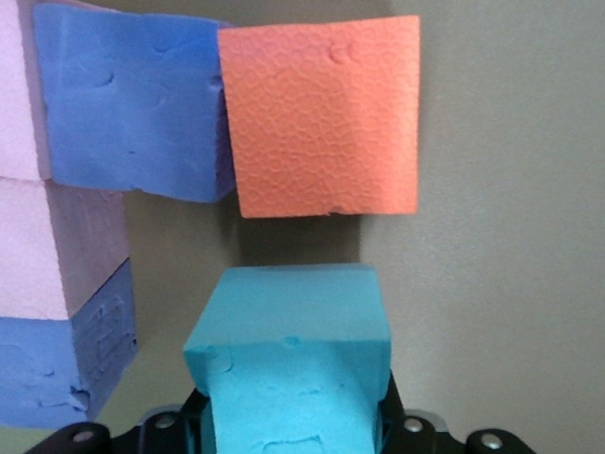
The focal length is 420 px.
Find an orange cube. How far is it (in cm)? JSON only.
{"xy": [323, 115], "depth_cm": 12.9}
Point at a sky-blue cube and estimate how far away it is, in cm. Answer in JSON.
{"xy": [292, 395], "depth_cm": 12.7}
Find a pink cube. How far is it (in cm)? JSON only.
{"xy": [25, 247], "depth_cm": 15.6}
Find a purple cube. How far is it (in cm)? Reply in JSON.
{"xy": [133, 99], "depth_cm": 13.6}
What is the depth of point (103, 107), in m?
0.137
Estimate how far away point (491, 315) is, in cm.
21.7
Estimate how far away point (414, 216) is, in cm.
20.1
